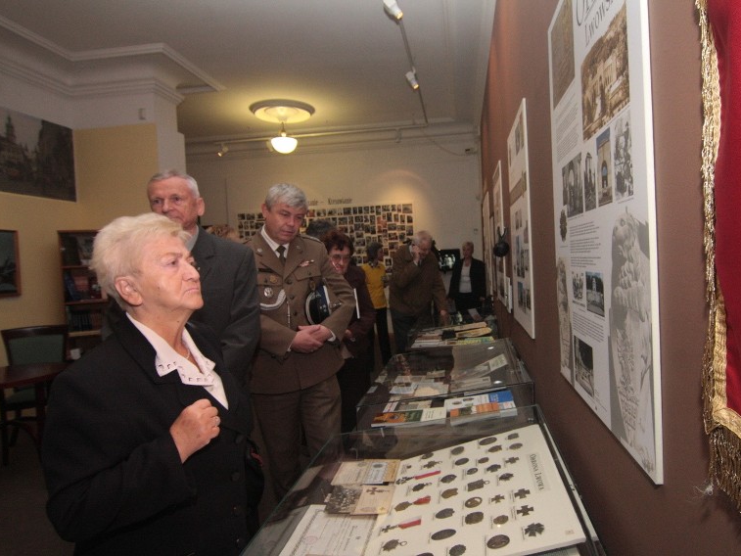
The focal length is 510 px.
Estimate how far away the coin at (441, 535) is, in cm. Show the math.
Opposite edges: (430, 538), (456, 531)
Physical span: about 6.5 cm
Span in pixels = sqrt((456 - 430)^2 + (538 - 531)^2) = 27 px
Depth = focal length * physical span / span in pixels = 510 * 6.5 / 27 = 122.8 cm
